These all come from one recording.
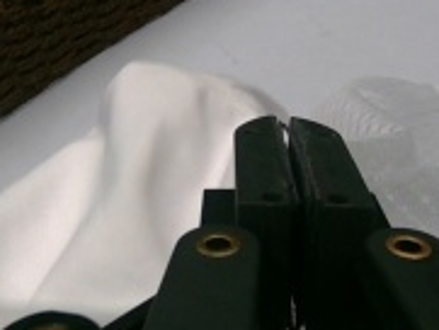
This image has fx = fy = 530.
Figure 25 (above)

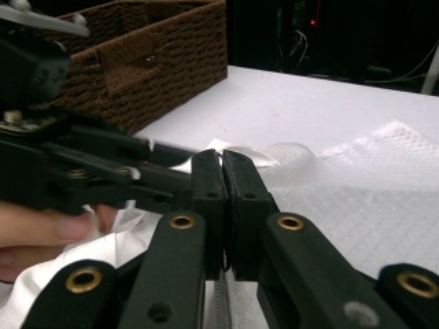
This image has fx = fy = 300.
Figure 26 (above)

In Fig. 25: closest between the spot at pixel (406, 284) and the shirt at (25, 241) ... the spot at pixel (406, 284)
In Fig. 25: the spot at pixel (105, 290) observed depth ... 8.1 inches
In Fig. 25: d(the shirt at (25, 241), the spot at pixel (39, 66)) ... 5.9 inches
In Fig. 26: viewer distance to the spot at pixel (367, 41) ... 56.0 inches
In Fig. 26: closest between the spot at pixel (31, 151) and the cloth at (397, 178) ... the spot at pixel (31, 151)
